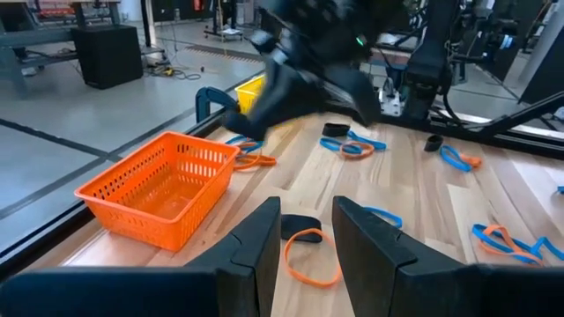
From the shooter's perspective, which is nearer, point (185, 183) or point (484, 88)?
point (185, 183)

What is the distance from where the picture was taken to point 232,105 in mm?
590

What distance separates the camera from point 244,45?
5.428 metres

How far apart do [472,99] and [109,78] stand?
4084 millimetres

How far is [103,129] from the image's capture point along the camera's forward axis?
2.287 m

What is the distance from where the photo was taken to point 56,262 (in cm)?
26.7

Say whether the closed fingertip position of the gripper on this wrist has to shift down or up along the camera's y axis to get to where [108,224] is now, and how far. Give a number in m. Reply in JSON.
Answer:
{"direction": "down", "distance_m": 0.047}

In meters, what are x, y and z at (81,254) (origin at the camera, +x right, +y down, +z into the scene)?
(-0.198, 0.091, 0.277)

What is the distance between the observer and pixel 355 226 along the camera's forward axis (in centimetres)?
8.0

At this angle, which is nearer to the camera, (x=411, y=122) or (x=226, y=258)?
(x=226, y=258)

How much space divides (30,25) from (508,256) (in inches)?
159.04

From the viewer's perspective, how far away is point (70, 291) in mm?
35

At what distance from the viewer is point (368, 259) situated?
0.073 m

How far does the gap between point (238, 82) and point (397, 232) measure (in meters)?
3.775

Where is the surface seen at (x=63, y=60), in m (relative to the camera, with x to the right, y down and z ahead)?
(-2.367, -1.083, 3.037)

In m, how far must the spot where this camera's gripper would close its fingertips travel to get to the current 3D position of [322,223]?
0.249

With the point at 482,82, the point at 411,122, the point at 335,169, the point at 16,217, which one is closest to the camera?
the point at 335,169

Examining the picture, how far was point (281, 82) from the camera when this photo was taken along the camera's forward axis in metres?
0.266

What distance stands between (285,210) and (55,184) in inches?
73.79

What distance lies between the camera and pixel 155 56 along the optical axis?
4128 millimetres

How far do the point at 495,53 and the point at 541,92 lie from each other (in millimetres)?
2503

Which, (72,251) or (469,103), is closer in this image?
(72,251)

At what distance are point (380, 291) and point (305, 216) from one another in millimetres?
263

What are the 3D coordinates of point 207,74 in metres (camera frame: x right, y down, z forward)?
(-1.022, -1.159, 3.818)

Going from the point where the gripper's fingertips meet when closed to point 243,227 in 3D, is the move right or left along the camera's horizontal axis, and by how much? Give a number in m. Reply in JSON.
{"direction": "left", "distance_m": 0.021}

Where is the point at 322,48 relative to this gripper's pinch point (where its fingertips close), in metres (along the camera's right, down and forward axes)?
(0.024, -0.118, 0.141)

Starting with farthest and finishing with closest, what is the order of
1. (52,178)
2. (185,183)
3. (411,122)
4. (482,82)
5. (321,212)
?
1. (482,82)
2. (52,178)
3. (411,122)
4. (185,183)
5. (321,212)
